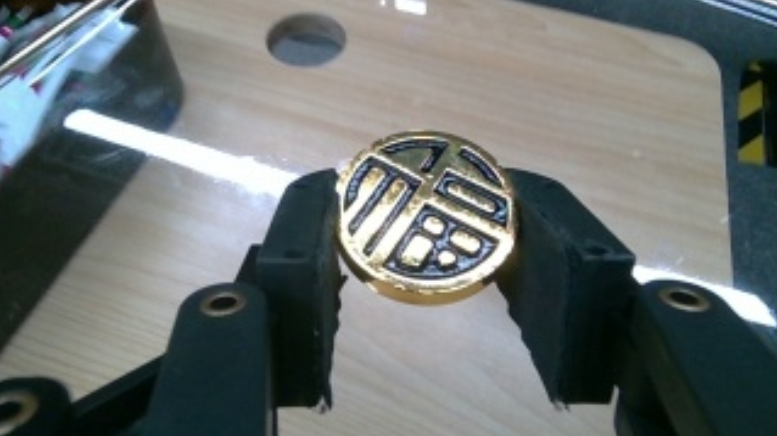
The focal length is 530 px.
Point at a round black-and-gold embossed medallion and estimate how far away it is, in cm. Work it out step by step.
Pixel: (427, 222)
Opposite edges: (339, 218), (515, 218)
Span in pixels = 515 - 339 = 176 px
True span ~ 3.0 cm
Depth = focal length * true span / span in pixels = 530 * 3.0 / 176 = 9.0 cm
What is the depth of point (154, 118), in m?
0.281
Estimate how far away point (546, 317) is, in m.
0.079
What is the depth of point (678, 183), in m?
0.279
